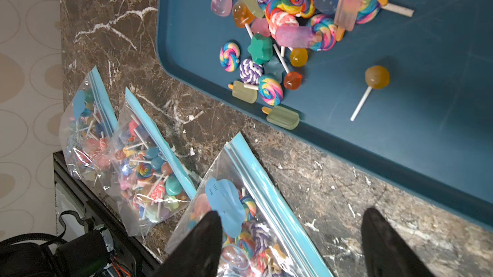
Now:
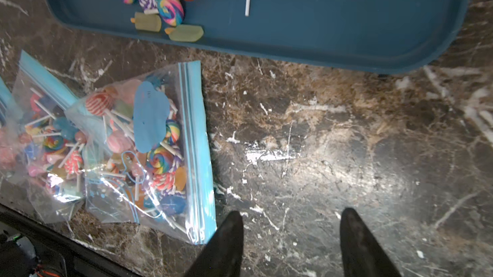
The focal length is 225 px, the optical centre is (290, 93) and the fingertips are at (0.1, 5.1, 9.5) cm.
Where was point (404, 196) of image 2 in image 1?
out of view
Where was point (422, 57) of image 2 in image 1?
out of view
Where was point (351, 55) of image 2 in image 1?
[473, 195]
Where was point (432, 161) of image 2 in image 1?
out of view
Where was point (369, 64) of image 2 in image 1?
[489, 222]
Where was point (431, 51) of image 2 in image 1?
out of view
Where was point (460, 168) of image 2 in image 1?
out of view
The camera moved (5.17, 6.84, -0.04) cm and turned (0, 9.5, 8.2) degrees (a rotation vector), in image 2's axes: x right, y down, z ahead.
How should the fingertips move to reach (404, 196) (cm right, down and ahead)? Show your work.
Same point in image 1: out of view, so can't triangulate
Depth by eye ≈ 15.6 cm
Right of the camera ≈ 7.9 cm
Down from the camera ≈ 6.7 cm
From the fingertips = (right, down, depth) - fingertips = (7.9, 6.7, 15.6) - (0.1, 5.1, 9.5) = (7.8, 1.6, 6.1) cm
If I closed now, would that point be between the fingertips? no
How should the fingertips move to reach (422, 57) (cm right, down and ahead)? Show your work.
Same point in image 1: out of view, so can't triangulate
Depth by eye ≈ 13.1 cm
Right of the camera = (x - centre x) × depth / focal length = (422 - 290) × 13.1 / 225 = 7.7 cm
Down from the camera = (y - centre y) × depth / focal length = (57 - 93) × 13.1 / 225 = -2.1 cm
From the fingertips = (right, down, depth) - fingertips = (7.7, -2.1, 13.1) - (0.1, 5.1, 9.5) = (7.6, -7.2, 3.6) cm
If I closed now, would that point be between the fingertips? no
